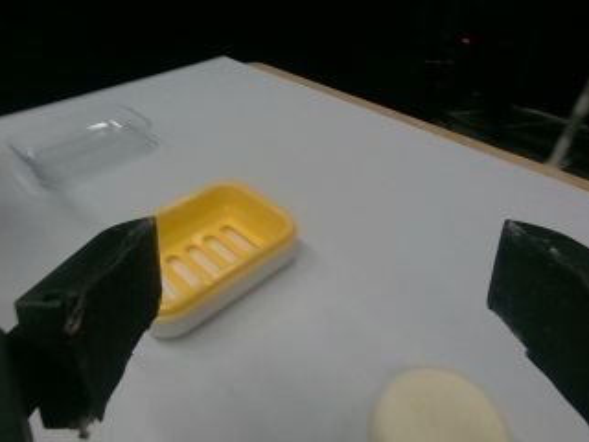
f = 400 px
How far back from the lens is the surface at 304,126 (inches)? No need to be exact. The depth is 20 in.
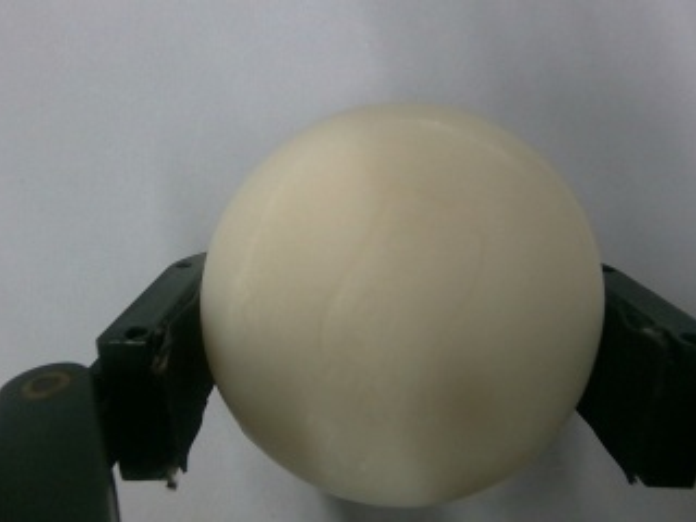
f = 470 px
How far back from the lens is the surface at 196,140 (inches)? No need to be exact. The depth is 4 in.
